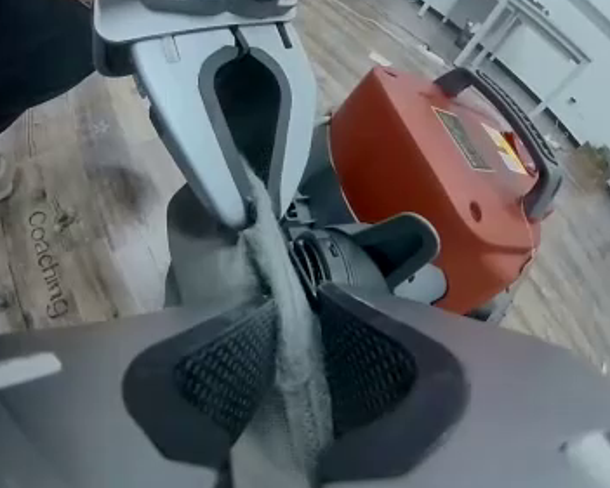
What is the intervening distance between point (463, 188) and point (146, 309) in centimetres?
48.8

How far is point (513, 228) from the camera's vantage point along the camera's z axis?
152mm

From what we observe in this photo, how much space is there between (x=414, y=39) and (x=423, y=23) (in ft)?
3.191

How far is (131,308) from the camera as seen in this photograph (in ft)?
1.378

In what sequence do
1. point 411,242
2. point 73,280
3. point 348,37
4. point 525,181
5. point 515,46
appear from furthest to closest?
point 515,46, point 348,37, point 73,280, point 525,181, point 411,242

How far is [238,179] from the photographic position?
0.330 ft

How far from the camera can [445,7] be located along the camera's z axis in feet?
8.265

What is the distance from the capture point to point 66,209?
412 millimetres

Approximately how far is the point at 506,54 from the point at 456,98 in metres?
4.073

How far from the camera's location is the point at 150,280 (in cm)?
44.7

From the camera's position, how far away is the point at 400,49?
1.341 meters

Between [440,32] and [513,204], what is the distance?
3.420 meters

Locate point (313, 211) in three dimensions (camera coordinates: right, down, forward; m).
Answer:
(0.007, -0.027, 0.220)

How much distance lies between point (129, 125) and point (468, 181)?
2.237 ft

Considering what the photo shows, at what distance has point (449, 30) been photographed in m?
2.514

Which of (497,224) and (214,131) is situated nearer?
(214,131)

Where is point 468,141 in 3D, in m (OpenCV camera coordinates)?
(0.129, -0.072, 0.174)

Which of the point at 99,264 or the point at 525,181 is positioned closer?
the point at 525,181

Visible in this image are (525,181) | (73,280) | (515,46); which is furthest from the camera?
(515,46)

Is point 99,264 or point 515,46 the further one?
point 515,46

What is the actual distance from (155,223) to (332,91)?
2.496ft

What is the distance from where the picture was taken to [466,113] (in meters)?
0.202

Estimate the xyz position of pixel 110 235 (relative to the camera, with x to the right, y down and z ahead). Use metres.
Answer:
(-0.363, 0.005, 0.437)
